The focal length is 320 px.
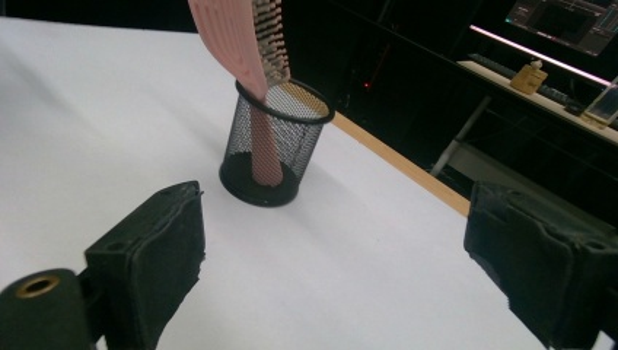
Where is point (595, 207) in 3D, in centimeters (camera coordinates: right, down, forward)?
(130.7, 15.0, 143.3)

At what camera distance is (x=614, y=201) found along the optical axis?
1.389 metres

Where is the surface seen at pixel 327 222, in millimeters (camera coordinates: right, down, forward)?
(19, 47, 317)

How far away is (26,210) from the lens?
0.215 metres

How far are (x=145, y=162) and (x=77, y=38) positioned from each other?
10.87 inches

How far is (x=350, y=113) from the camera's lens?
2.128 m

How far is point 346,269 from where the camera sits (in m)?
0.278

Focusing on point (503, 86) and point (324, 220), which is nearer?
point (324, 220)

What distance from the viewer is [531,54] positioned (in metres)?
1.349

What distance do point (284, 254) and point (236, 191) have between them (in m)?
0.077

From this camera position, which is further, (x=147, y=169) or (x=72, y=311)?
(x=147, y=169)

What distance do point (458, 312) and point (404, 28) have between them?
1.898m

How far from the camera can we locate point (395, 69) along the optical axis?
1946 millimetres

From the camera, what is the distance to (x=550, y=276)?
0.065 meters

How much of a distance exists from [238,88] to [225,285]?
15.3cm

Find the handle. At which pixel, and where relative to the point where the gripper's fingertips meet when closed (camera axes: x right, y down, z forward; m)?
(264, 146), offset (-0.046, -0.030, 0.155)

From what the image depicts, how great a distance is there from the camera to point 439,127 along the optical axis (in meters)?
1.731

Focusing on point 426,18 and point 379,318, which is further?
point 426,18
